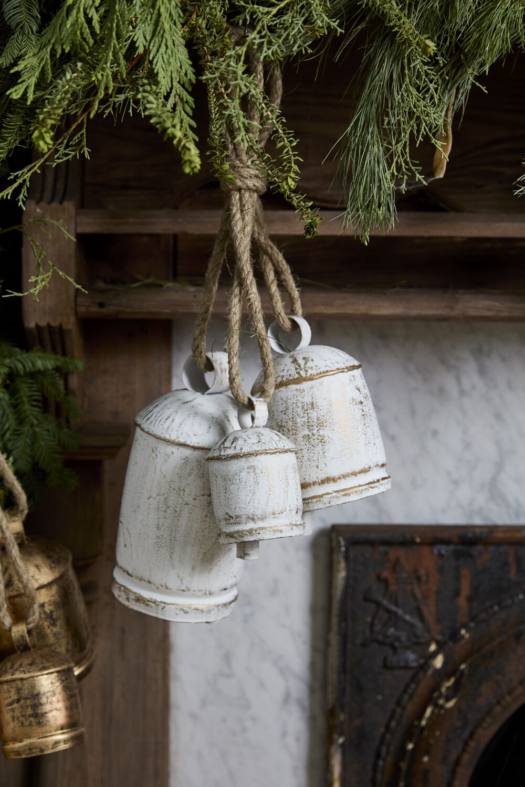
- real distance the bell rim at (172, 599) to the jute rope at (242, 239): 26.6 cm.
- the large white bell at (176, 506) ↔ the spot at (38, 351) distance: 28.9 cm.
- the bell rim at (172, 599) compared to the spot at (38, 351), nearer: The bell rim at (172, 599).
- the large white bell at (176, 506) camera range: 62.9 cm.
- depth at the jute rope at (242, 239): 60.6 cm.
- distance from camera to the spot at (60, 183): 81.2 cm.
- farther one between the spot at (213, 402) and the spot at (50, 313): The spot at (50, 313).
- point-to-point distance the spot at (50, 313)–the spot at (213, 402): 26.4 cm.
